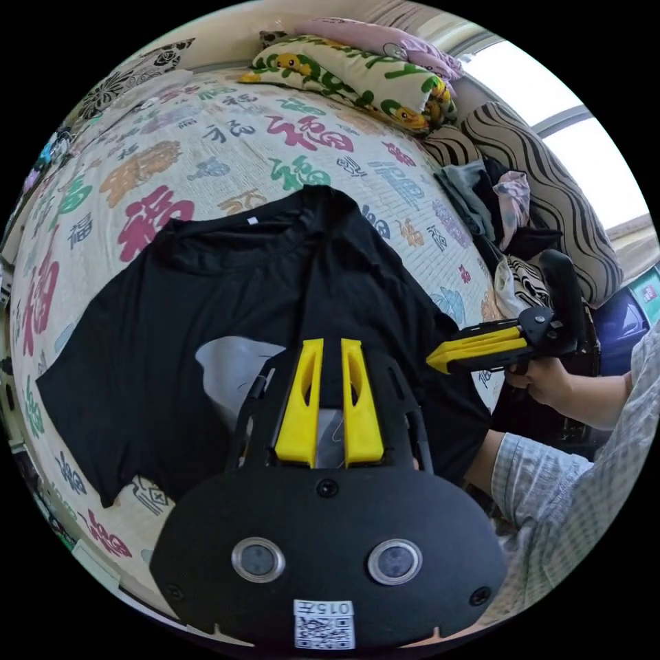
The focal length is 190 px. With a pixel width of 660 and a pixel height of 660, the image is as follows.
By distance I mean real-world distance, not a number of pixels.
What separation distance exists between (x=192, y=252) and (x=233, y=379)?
0.498ft

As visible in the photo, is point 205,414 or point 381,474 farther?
point 205,414

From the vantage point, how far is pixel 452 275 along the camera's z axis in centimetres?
35.6

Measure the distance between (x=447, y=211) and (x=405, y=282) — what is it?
0.38m

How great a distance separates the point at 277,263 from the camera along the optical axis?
212mm

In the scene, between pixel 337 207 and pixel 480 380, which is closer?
pixel 337 207

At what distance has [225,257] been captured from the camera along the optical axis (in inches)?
7.47

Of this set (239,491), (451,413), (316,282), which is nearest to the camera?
(239,491)

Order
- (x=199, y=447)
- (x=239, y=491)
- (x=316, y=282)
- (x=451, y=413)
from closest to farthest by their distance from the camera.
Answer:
(x=239, y=491)
(x=199, y=447)
(x=316, y=282)
(x=451, y=413)

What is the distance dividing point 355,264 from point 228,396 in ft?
0.72

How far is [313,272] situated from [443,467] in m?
0.38

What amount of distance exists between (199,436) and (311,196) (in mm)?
328

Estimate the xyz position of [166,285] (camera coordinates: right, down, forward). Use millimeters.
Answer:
(-182, -56, 160)

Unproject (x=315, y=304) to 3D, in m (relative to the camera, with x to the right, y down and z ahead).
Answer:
(-0.019, -0.038, 0.221)

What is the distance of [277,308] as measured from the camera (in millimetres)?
205

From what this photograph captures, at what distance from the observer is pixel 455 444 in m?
0.28

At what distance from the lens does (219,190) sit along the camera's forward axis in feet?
0.65

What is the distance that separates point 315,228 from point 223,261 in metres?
0.12

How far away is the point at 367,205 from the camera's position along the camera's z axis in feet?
0.94

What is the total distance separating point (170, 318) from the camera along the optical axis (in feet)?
0.53

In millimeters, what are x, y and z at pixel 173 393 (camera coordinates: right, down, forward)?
(-161, 57, 151)

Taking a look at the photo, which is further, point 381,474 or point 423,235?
point 423,235

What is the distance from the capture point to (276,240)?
0.21 m
